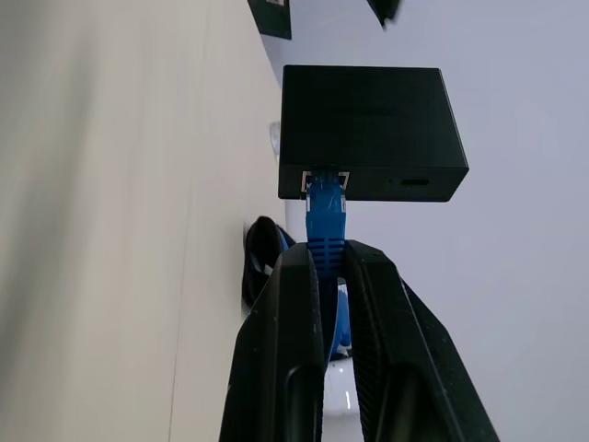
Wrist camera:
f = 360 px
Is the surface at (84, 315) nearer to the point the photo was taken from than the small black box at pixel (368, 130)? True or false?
False

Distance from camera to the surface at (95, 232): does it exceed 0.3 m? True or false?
False

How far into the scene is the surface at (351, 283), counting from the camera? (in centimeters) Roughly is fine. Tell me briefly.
The camera sees the surface at (351, 283) at a depth of 8 cm.

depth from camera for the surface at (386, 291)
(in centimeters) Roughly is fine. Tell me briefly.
In camera coordinates, the surface at (386, 291) has a depth of 7 cm.

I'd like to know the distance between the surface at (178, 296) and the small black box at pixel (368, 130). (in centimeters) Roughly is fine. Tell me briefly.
Straight-line distance, the surface at (178, 296) to the small black box at pixel (368, 130): 24 cm.

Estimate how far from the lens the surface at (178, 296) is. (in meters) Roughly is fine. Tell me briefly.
The surface at (178, 296) sits 0.30 m from the camera.

